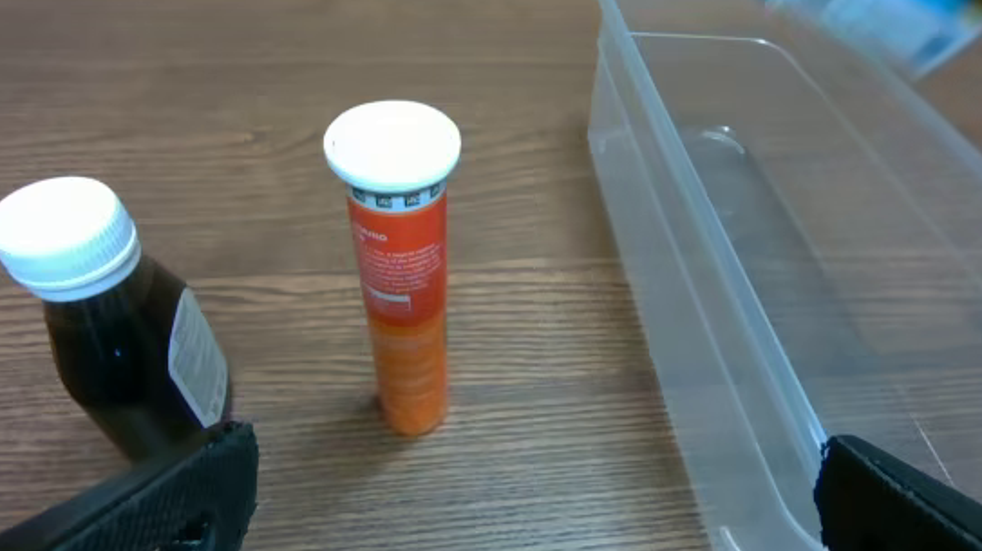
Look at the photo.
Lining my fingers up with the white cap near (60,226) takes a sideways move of 121 mm to the left.
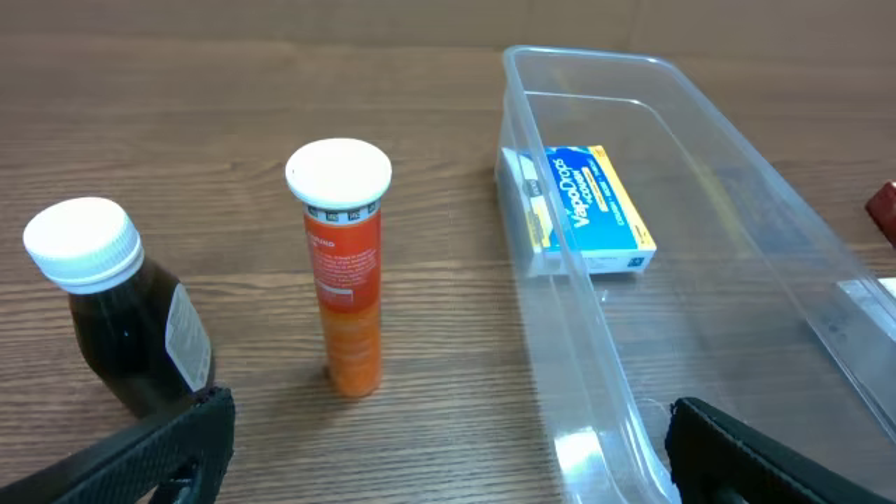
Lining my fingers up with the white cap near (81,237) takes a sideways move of 121 mm to the left.
